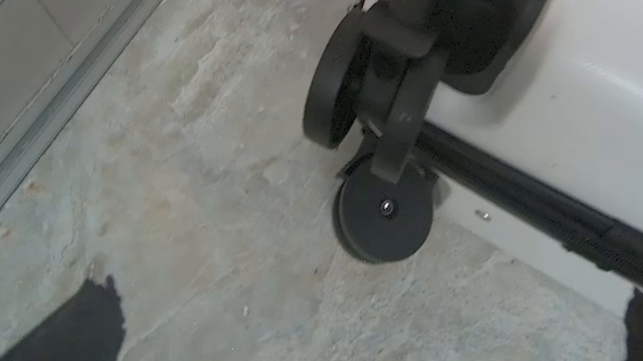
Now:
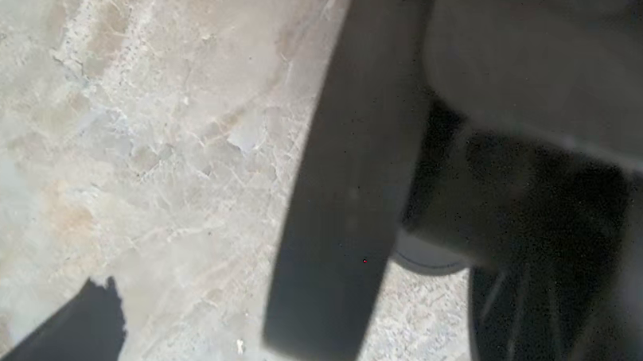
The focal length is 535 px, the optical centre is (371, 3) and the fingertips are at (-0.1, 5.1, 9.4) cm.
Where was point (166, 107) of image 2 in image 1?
[229, 148]
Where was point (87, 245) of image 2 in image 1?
[164, 223]
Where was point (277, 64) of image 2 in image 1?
[301, 133]
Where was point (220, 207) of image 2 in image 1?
[250, 216]
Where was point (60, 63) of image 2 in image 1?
[172, 110]
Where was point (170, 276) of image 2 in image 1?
[210, 254]
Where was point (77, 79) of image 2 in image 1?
[180, 121]
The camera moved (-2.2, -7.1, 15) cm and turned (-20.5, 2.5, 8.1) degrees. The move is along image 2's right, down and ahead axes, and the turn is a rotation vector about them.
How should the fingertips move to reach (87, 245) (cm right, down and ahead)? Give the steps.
In image 1: (164, 223)
Lens distortion: small
Without the rotation = (164, 223) rotated by (20.5, -2.5, -8.1) degrees = (173, 49)
Shift in y = 49 - 245 = -196 px
Pixels from centre = 49 - 3 = 46 px
Depth = (focal length × move down - pixels from centre × move ahead) / shift = (535 × (-7.1) - 46 × 15) / (-196) = (-3798.5 - 690) / (-196) = -4488.5 / (-196) = 22.9 cm
Right of the camera ≈ -12.1 cm
Down from the camera ≈ 9.6 cm
Offset = (right, down, depth) - fingertips = (-12.1, 9.6, 22.9) - (-0.1, 5.1, 9.4) = (-12.0, 4.5, 13.5) cm
Between the fingers? no
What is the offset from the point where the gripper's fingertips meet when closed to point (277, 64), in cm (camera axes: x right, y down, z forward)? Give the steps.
In image 1: (301, 133)
Lens distortion: small, but non-square pixels can throw off triangulation
Depth by eye ≈ 24.3 cm
Right of the camera ≈ -4.2 cm
Down from the camera ≈ 2.6 cm
Offset = (right, down, depth) - fingertips = (-4.2, 2.6, 24.3) - (-0.1, 5.1, 9.4) = (-4.1, -2.5, 14.9) cm
Between the fingers? no
